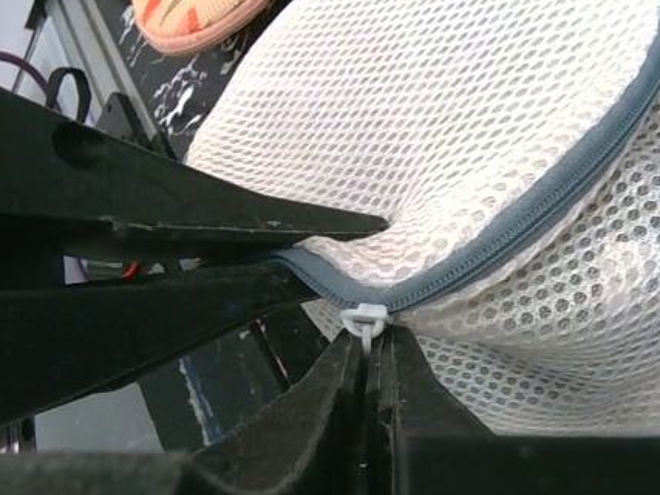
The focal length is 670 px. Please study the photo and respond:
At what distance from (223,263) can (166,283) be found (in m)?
0.033

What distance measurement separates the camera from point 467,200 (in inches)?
5.34

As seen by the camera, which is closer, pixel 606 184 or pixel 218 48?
pixel 606 184

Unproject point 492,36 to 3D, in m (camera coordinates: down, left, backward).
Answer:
(-0.049, -0.038, -0.154)

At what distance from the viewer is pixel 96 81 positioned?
1.955ft

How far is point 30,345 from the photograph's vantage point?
0.103 metres

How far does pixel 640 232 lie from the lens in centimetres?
13.4

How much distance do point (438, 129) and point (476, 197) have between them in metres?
0.025

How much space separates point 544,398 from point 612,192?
0.177ft

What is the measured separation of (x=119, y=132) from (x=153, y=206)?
440 millimetres

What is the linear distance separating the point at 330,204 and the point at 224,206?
35 mm

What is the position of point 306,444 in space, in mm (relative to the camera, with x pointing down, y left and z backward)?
(23, 3, -80)

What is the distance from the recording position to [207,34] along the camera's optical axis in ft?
1.259

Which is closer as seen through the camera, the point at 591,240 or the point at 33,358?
the point at 33,358

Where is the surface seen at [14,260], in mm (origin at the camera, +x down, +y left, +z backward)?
(2, 52, -118)

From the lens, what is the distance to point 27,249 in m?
0.120

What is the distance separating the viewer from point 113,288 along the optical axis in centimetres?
11.7

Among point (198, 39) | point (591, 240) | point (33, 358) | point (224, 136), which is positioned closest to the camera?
point (33, 358)

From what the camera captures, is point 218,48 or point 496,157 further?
point 218,48

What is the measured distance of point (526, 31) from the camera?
5.86 inches

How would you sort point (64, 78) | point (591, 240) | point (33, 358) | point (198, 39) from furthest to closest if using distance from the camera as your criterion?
1. point (64, 78)
2. point (198, 39)
3. point (591, 240)
4. point (33, 358)

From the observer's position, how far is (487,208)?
5.18 inches

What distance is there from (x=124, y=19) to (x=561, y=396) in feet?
1.694
